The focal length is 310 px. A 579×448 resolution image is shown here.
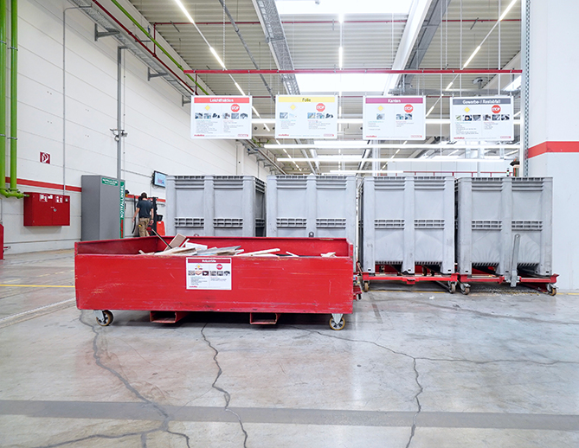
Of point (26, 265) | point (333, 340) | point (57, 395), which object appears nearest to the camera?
point (57, 395)

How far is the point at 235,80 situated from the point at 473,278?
13.7m

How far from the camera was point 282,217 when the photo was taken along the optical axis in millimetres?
5082

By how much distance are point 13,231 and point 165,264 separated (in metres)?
7.62

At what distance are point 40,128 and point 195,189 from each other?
627 cm

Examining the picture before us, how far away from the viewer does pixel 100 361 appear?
2504 mm

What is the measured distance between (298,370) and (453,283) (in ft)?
11.9

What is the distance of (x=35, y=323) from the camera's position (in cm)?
339

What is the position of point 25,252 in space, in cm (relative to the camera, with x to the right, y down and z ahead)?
(-725, 80, 852)

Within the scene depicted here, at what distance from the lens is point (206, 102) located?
8.09 meters

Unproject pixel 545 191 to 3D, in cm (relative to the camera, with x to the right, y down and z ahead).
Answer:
(403, -51, 488)

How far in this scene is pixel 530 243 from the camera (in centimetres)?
495

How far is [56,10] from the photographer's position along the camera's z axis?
863 centimetres

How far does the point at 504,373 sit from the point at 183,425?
2.30 m

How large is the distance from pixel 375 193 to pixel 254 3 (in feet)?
20.6

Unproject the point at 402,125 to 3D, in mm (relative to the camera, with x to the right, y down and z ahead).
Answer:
(2815, -2439, 7703)

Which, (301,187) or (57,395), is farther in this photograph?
(301,187)

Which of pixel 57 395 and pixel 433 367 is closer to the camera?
pixel 57 395

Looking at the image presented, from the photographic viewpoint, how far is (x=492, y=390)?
6.93 feet

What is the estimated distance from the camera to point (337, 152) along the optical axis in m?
23.4

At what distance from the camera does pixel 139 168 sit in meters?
12.6

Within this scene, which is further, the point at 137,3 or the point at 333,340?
the point at 137,3

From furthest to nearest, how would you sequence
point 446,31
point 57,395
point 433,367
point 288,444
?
1. point 446,31
2. point 433,367
3. point 57,395
4. point 288,444
